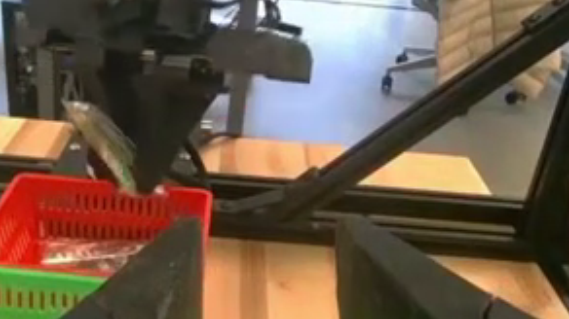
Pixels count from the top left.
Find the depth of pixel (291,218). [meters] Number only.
0.54
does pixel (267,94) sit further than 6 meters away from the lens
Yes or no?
No
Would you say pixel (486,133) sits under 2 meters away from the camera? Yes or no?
No
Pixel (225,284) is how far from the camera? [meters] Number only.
0.48
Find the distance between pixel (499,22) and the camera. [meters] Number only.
2.83
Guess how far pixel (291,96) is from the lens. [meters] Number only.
2.93
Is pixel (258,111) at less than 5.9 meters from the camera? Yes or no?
Yes
